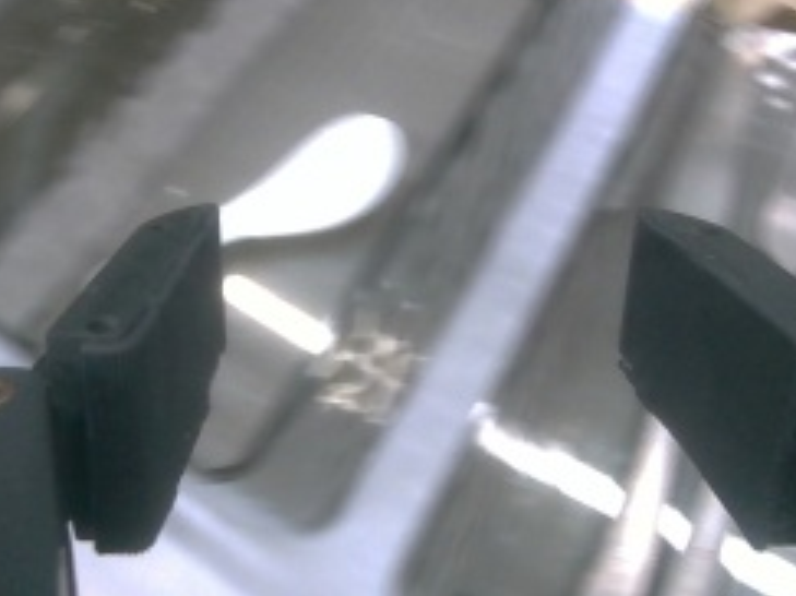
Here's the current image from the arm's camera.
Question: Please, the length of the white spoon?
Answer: roughly 6.8 centimeters

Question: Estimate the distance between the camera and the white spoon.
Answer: roughly 26.7 centimeters

